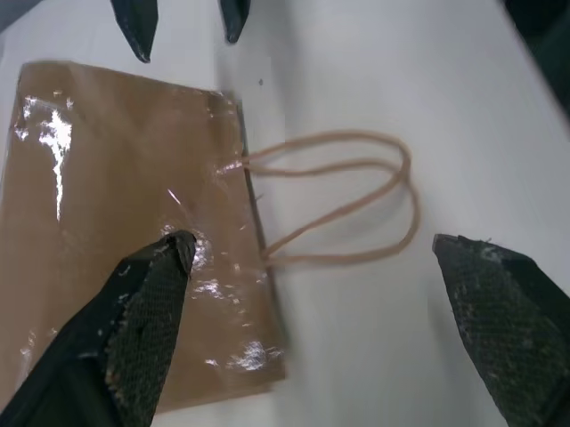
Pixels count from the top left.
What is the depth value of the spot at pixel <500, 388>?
Estimated at 7.2 centimetres.

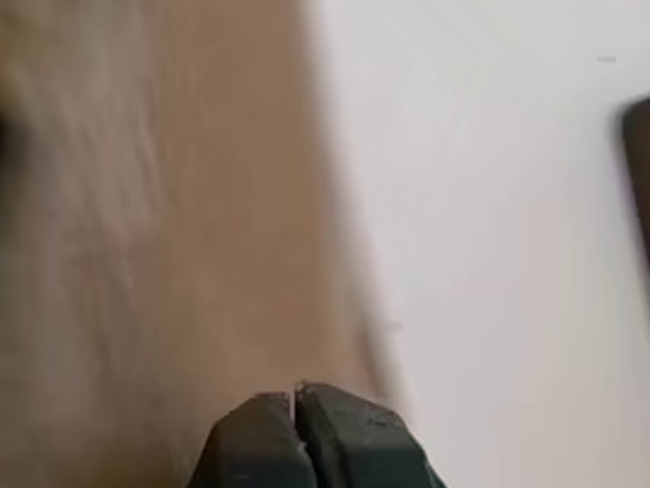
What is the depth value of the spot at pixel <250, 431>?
Estimated at 7.9 centimetres.

